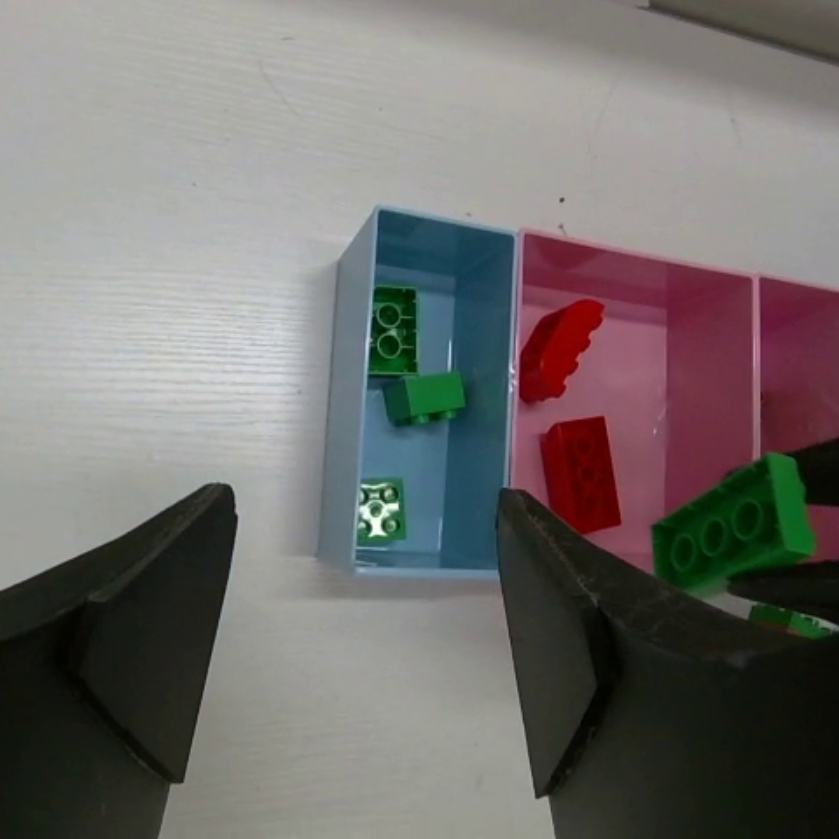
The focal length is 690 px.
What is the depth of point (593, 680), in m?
0.077
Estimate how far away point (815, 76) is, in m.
0.516
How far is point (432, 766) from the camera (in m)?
0.372
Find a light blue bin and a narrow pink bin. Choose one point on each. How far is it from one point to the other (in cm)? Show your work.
Light blue bin: pixel (460, 266), depth ≈ 37.8 cm
Narrow pink bin: pixel (670, 366), depth ≈ 43.8 cm
Difference in the image plane ≈ 14.9 cm
Depth difference = 43.8 - 37.8 = 6.0 cm
Distance = sqrt(difference in the image plane^2 + depth difference^2) = sqrt(14.9^2 + 6.0^2) = 16.1 cm
